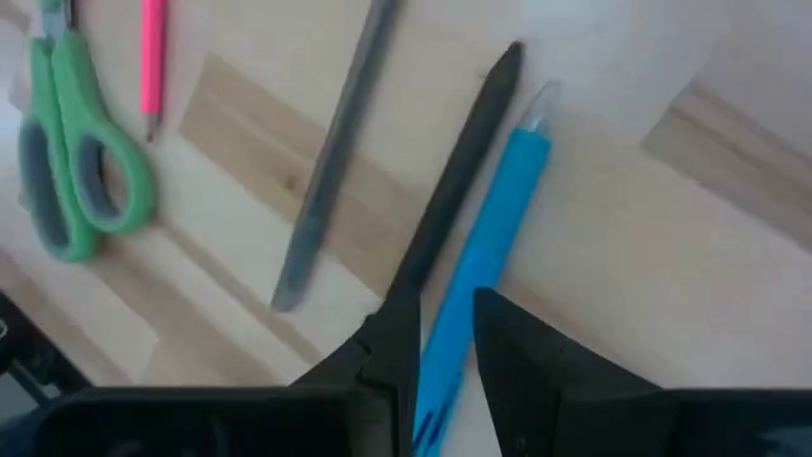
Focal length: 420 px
[request] Tracing a straight line with your finger from the scissors toward the blue pen located at 525,154, do you move right or left? Answer in JSON.
[reply] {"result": "right"}
[request] When the scissors is dragged toward the photo's centre, which side of it leads, right or left? Answer in JSON.
[reply] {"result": "right"}
[request] If a divider is placed between the grey pen located at 348,118 and the pink pen located at 150,86, on which side of it in the image does the grey pen located at 348,118 end up, left or right? Answer in JSON.
[reply] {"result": "right"}
[request] Which direction should a lid resting on the blue pen located at 525,154 be shifted in the image to cover the grey pen located at 348,118 instead, right or left? Answer in JSON.
[reply] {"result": "left"}
[request] Should the operator aim the camera further left or right to push the pink pen located at 150,86 out of the frame sooner? Answer in JSON.
[reply] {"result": "right"}
